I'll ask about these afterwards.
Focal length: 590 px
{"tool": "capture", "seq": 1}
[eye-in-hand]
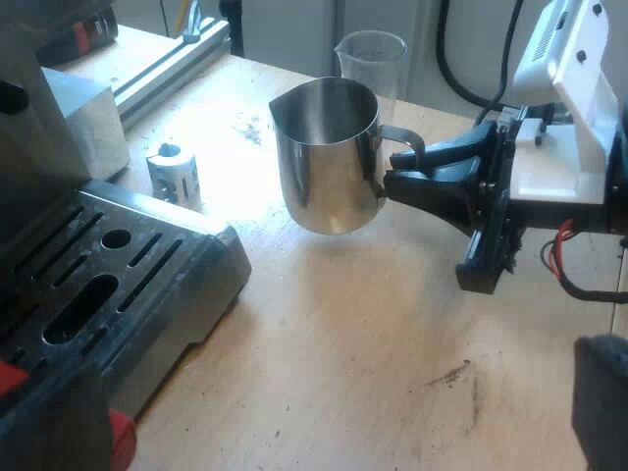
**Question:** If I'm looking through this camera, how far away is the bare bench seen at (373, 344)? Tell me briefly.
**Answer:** Maybe 412 mm.

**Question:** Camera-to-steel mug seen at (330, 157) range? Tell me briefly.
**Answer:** About 387 mm from the camera.

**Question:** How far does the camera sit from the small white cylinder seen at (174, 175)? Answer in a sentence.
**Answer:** Its depth is about 491 mm.

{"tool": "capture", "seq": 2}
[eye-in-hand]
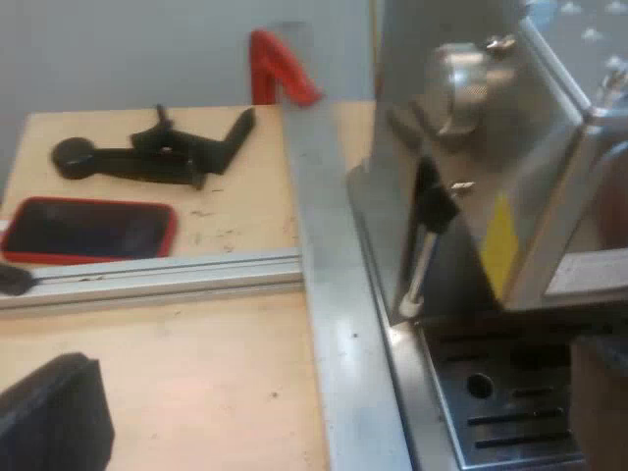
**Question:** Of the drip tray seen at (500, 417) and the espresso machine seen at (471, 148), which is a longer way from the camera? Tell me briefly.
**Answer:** Looks like the drip tray.

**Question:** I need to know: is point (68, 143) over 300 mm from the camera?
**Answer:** yes

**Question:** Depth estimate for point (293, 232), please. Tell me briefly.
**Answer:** Close to 574 mm.

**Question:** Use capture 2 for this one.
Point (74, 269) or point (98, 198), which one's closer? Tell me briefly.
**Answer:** Point (74, 269).

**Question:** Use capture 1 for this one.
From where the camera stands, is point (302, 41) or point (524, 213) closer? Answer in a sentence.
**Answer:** Point (524, 213) sits closer.

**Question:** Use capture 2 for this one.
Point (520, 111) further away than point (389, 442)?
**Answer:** no

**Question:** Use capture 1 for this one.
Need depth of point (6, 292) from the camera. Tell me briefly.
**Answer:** 361 mm, roughly.

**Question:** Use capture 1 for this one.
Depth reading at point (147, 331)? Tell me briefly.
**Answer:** Maybe 348 mm.

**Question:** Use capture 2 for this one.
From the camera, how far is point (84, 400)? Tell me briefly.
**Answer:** Approximately 113 mm.

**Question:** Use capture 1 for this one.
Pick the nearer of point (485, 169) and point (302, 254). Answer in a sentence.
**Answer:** Point (485, 169) sits closer.

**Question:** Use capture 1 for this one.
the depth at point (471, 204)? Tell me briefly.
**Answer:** Somewhere near 362 mm.

